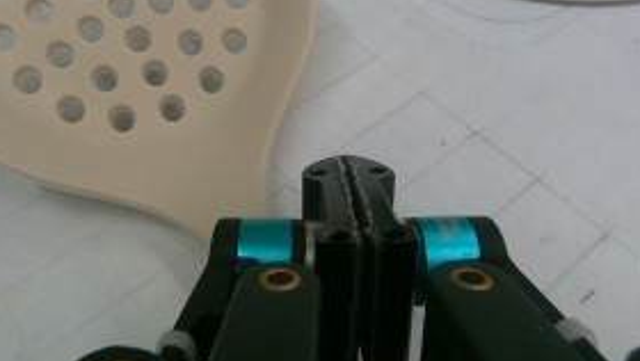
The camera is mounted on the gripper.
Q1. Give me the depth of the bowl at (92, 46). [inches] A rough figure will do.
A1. 5

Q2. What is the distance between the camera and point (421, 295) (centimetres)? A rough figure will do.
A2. 8

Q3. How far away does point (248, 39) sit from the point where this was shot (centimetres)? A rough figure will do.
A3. 14

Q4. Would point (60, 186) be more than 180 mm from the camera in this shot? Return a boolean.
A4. false

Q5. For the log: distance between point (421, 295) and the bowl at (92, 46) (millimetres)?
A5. 98

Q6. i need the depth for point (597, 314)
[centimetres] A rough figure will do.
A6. 11

